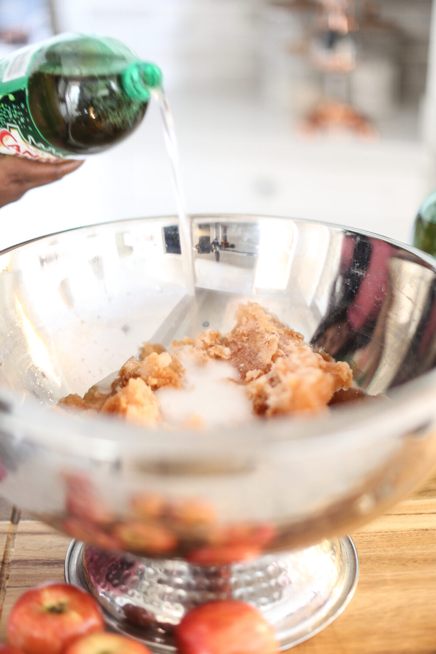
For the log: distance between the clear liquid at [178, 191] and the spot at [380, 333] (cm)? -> 23.3 centimeters.
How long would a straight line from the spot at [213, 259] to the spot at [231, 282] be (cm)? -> 2.7 centimeters.
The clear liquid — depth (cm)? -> 86.4 centimeters.
